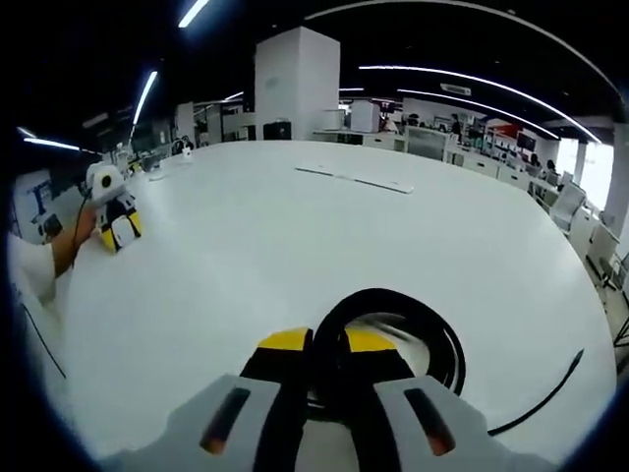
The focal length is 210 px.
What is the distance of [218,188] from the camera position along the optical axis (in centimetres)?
39.9

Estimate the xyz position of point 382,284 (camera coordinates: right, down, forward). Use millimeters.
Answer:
(48, 37, 169)

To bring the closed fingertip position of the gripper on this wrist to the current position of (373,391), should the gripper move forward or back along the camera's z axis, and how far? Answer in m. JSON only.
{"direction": "back", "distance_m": 0.071}

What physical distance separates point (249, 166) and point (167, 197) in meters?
0.266

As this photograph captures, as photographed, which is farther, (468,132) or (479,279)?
(468,132)

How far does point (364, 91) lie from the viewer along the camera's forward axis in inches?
197.94

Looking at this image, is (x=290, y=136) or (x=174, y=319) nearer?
(x=174, y=319)

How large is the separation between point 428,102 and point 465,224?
20.751 feet

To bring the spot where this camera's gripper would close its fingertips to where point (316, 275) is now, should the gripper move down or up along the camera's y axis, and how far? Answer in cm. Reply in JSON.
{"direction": "up", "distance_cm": 2.5}

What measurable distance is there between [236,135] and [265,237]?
263.16 inches

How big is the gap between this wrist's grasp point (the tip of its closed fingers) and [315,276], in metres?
0.059

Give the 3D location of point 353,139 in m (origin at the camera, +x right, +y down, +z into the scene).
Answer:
(0.387, -1.450, 2.710)

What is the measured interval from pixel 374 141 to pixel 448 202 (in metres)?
2.144

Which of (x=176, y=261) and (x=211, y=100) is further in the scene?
(x=211, y=100)

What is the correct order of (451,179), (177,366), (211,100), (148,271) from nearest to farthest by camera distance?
(177,366), (148,271), (451,179), (211,100)

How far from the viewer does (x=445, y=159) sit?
64.94 inches

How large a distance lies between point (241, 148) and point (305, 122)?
2.145m

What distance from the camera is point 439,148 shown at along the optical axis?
1629 mm

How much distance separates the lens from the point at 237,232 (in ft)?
0.786

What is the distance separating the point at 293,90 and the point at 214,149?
2.099 m

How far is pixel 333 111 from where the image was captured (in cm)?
243.4

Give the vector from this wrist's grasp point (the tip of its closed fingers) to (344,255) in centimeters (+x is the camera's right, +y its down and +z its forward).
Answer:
(0.7, -4.1, 7.7)

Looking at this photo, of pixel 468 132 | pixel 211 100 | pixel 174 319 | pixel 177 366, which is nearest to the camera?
pixel 177 366

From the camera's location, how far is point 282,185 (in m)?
0.396

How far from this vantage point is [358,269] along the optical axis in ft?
0.610

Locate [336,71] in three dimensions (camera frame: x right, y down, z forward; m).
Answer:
(0.180, -2.958, 2.739)

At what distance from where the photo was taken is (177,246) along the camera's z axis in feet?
0.691
